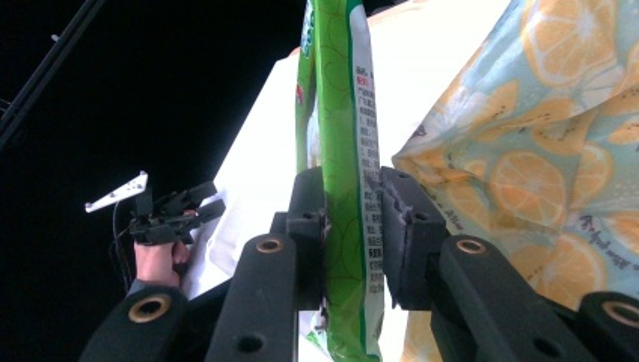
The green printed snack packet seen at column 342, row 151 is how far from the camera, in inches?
3.5in
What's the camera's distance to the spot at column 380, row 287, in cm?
8.9cm
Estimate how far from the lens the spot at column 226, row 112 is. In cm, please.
127.1cm
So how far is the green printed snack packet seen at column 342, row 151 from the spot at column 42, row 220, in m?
1.176m
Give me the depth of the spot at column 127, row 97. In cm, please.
106.2cm
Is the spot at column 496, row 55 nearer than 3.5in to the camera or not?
no
